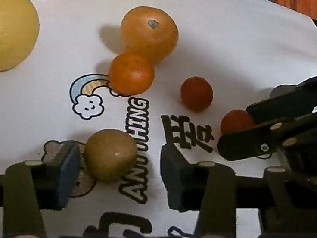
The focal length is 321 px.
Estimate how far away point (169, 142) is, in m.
0.198
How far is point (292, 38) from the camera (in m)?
0.411
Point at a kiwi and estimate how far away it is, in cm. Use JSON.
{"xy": [112, 154], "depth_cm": 15.6}
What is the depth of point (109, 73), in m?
0.226
